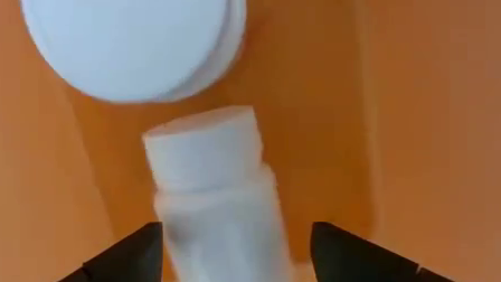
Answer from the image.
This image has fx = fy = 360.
From this vantage point, how far off is the bottle @ (221, 250)? [cm] Round it. Leave out the unit. -> 10
